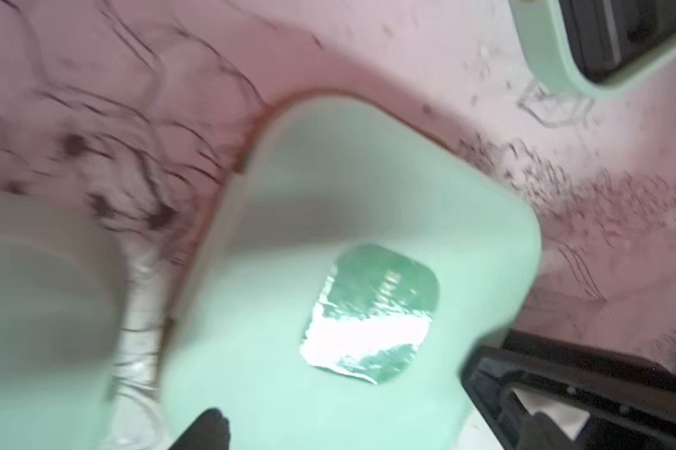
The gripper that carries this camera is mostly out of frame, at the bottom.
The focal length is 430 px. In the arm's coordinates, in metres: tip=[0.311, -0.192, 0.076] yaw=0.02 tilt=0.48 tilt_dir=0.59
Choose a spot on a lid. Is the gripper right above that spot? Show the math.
Lid: pixel (367, 259)
Spot straight below the gripper: (329, 348)
Error right in the image ≈ 0.012 m
Error up in the image ≈ 0.026 m
Image right, in the arm's axes = (cos(yaw), sin(yaw)) = (cos(0.02), sin(0.02)) = (1.000, 0.020)
Image up, in the arm's axes = (-sin(yaw), cos(yaw)) = (-0.020, 1.000)
Move = error right * image right + error up * image up = 0.012 * (1.000, 0.020) + 0.026 * (-0.020, 1.000) = (0.011, 0.026) m
Goal = tip + move = (0.311, -0.192) + (0.011, 0.026) = (0.322, -0.166) m
Distance to move = sqrt(0.011^2 + 0.026^2) = 0.028 m
Lined up (within 0.02 m)? 0.028 >= 0.02, so no
